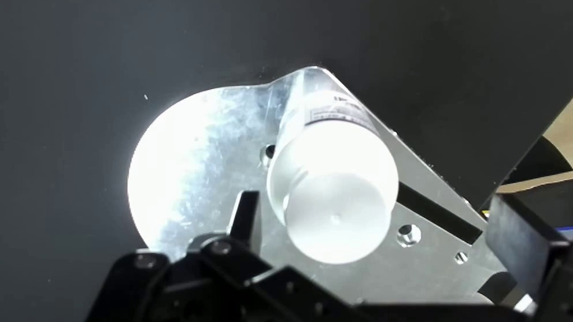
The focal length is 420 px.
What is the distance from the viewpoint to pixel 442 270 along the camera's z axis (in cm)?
27.4

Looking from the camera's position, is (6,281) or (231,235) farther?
(6,281)

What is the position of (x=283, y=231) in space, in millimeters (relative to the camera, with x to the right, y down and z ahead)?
(-2, 45, 270)

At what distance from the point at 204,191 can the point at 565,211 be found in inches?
18.55

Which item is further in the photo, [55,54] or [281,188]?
[55,54]

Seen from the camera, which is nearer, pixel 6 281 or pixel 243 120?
pixel 243 120

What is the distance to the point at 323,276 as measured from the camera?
0.917 ft

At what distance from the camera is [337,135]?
16.9 centimetres

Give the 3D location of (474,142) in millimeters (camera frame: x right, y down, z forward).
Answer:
(119, -12, 265)

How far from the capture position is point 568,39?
0.243 m

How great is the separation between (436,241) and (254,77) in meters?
0.154

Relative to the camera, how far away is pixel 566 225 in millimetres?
525

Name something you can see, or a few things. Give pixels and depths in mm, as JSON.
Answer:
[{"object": "bottle", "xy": [337, 178], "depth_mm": 156}]

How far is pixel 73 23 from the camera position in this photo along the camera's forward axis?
0.830ft

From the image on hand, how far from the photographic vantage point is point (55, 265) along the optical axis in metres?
0.310

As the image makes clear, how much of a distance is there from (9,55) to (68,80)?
0.120 ft

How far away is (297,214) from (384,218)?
0.107ft

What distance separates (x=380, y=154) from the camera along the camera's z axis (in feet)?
0.551
